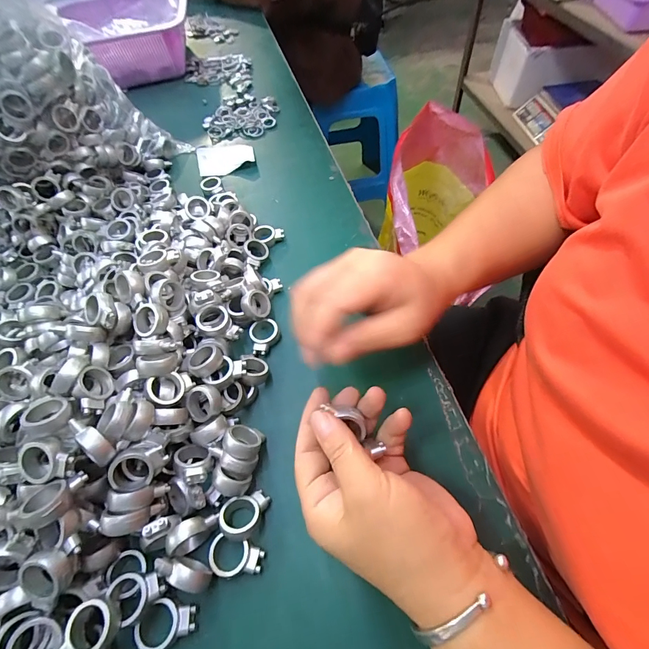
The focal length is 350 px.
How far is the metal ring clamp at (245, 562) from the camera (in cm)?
22.2
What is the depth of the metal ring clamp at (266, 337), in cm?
30.9
